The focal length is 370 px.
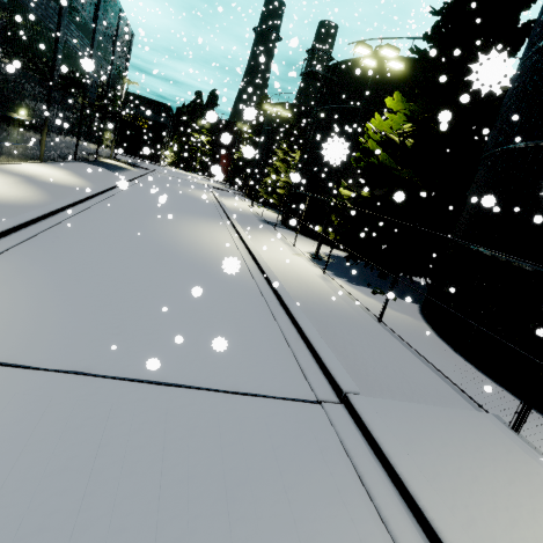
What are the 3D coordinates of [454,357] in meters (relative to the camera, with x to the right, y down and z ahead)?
(5.06, 2.37, 10.25)

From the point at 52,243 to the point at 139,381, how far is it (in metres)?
6.73

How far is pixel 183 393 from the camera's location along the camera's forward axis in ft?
17.9

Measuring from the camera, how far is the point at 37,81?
73.5 ft

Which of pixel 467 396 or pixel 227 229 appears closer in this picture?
pixel 467 396

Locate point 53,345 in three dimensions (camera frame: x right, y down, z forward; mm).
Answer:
(-3350, 1141, 5710)

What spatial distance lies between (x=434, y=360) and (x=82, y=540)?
339 inches

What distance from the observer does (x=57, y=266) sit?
8.77 m

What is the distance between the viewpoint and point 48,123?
2481cm

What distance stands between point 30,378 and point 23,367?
1.09 feet

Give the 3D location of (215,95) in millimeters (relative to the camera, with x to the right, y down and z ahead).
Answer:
(-11084, -35120, 73901)

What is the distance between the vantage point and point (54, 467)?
372 centimetres

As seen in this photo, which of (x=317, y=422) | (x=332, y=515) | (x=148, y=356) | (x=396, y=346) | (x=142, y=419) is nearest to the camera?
(x=332, y=515)

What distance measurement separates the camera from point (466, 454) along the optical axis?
18.2 ft

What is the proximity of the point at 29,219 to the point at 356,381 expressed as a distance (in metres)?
10.2

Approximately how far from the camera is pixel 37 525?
10.4ft

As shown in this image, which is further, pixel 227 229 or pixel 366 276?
pixel 227 229

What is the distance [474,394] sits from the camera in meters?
8.17

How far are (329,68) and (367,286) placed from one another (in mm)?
19311

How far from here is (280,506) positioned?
4031 mm

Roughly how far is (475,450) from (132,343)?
5.80m

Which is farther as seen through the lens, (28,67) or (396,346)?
(28,67)

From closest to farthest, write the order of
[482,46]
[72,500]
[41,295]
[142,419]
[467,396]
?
1. [72,500]
2. [142,419]
3. [41,295]
4. [467,396]
5. [482,46]
